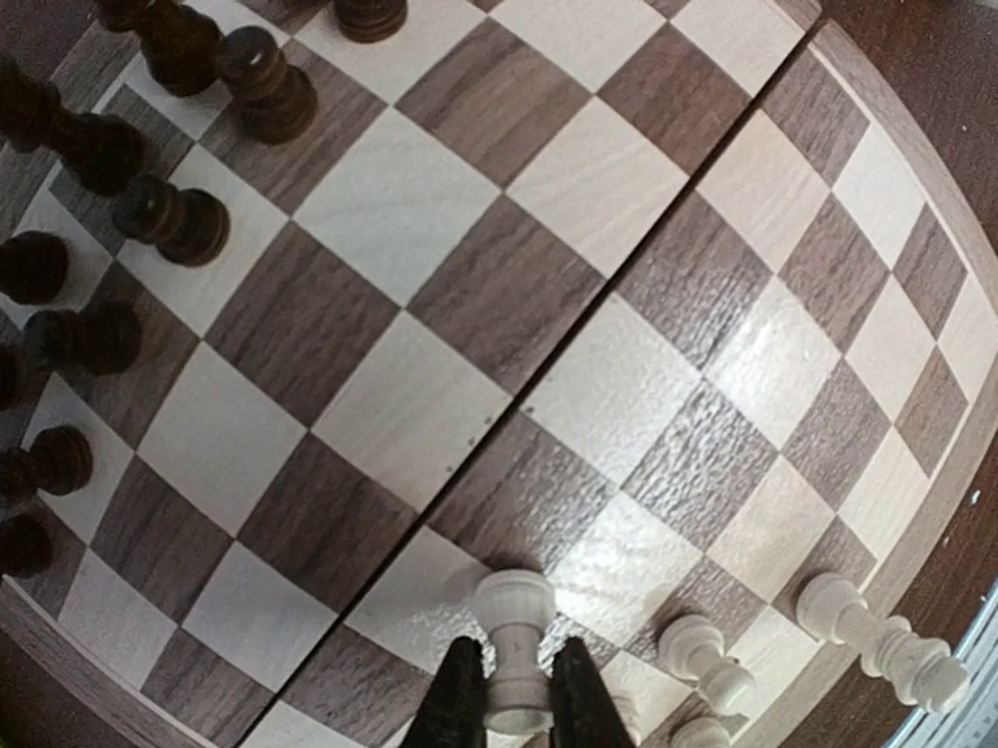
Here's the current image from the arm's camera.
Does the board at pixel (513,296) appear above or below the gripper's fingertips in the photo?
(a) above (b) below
(a)
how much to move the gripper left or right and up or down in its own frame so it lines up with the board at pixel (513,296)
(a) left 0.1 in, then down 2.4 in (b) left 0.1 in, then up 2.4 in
(b)
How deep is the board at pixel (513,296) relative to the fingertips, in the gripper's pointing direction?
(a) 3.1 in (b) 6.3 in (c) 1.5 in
(c)
